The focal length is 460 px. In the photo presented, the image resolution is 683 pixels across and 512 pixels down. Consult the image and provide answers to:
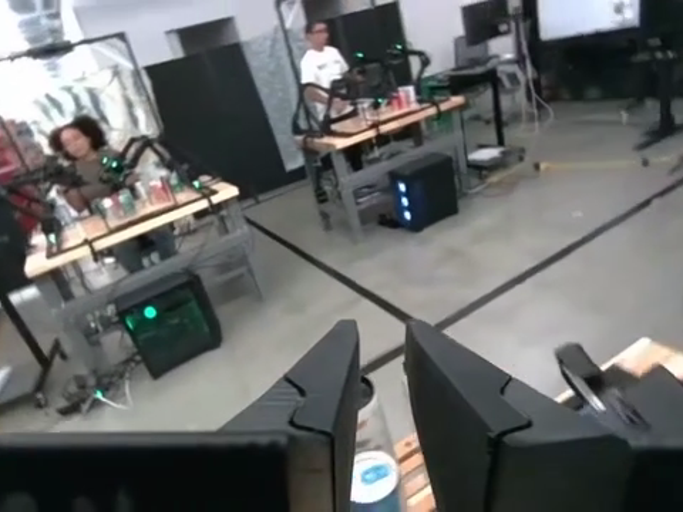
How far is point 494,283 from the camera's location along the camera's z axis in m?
2.540

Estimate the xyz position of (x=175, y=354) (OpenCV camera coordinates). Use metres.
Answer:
(-0.952, 0.568, 2.625)

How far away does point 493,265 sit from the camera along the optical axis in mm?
2726

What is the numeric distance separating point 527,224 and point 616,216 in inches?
20.36

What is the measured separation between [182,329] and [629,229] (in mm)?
2625

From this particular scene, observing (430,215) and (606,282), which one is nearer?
(606,282)

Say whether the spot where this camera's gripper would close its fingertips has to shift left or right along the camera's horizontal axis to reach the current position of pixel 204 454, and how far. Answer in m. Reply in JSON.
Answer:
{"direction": "left", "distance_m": 0.020}

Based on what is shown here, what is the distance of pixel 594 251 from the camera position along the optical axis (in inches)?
100.89

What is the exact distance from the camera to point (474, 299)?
246.4 centimetres

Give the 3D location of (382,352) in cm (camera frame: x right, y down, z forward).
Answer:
(20.1, 47.9, 229.4)

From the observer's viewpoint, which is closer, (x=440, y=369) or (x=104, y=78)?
(x=440, y=369)

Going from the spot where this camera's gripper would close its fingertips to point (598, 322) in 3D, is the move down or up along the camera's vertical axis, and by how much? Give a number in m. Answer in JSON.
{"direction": "down", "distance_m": 0.276}

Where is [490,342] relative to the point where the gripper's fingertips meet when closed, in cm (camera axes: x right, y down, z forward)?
(68.0, 38.0, 202.8)

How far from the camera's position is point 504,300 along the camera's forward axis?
239.0 centimetres

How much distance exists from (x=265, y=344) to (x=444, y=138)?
2033mm

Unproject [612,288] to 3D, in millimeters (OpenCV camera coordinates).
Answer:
(1320, 157, 2239)

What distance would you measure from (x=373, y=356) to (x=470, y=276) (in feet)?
2.639

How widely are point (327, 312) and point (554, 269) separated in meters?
1.293

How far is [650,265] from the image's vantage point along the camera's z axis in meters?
2.311

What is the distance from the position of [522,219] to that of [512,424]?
3.303 metres

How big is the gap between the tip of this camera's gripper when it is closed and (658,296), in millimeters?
2442

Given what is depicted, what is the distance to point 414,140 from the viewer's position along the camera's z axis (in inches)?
133.37

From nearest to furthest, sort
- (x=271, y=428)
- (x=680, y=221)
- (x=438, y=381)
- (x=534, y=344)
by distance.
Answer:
(x=271, y=428) → (x=438, y=381) → (x=534, y=344) → (x=680, y=221)

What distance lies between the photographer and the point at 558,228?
2.887 metres

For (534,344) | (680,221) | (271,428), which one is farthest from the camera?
(680,221)

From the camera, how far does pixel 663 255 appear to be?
2.352 m

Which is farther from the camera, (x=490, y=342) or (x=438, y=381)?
(x=490, y=342)
